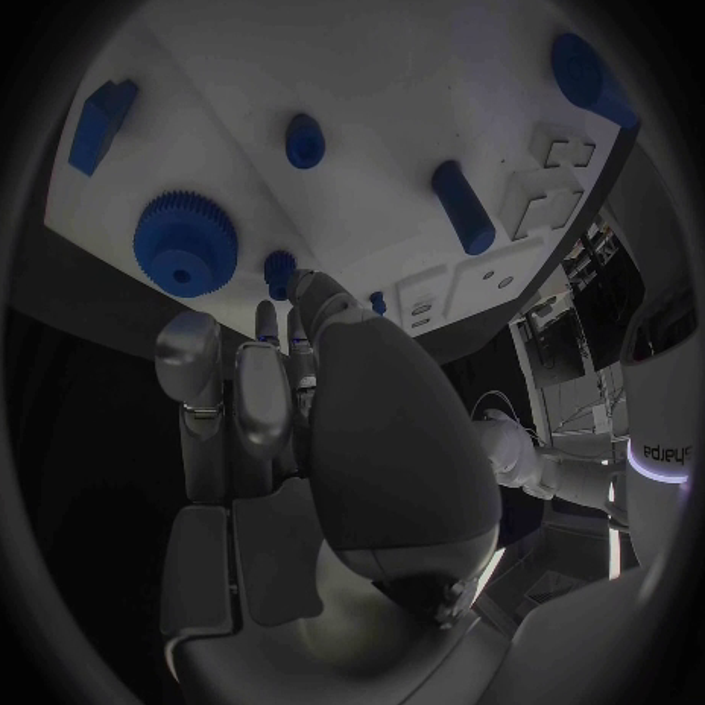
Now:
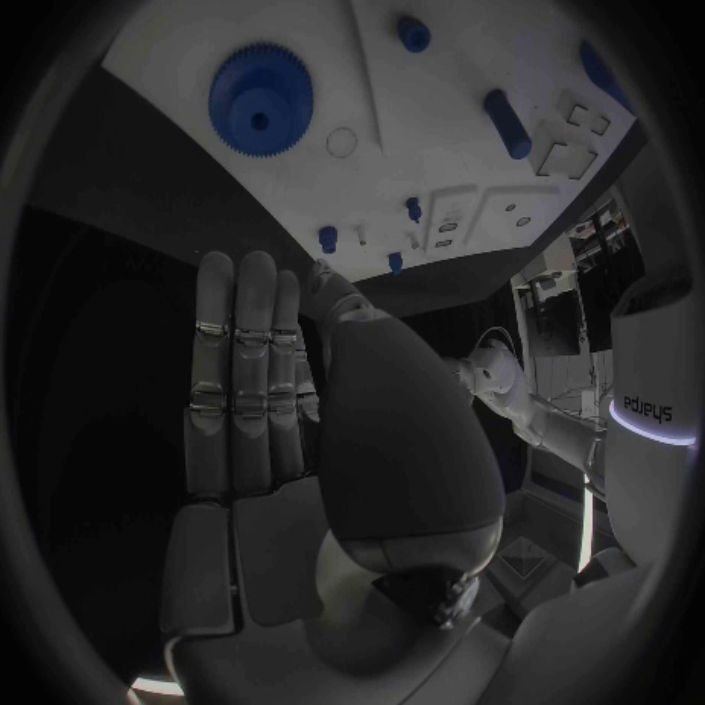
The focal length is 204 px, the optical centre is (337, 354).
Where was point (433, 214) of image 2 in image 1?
[402, 303]
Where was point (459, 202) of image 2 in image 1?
[428, 287]
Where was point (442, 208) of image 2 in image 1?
[411, 296]
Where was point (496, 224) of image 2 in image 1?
[475, 292]
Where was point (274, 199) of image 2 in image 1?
[230, 319]
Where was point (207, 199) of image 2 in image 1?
[169, 322]
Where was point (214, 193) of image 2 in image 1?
[174, 318]
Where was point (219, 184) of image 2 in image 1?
[176, 311]
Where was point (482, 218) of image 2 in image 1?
[458, 292]
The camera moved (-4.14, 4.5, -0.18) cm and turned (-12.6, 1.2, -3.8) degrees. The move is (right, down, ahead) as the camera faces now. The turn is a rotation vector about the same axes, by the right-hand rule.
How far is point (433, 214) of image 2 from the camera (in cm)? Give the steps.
Match in image 1: (402, 303)
Lens distortion: too large to triangulate
Estimated depth ≈ 19.6 cm
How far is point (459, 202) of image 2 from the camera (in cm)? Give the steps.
Match in image 1: (428, 287)
Lens distortion: too large to triangulate
Estimated depth ≈ 17.4 cm
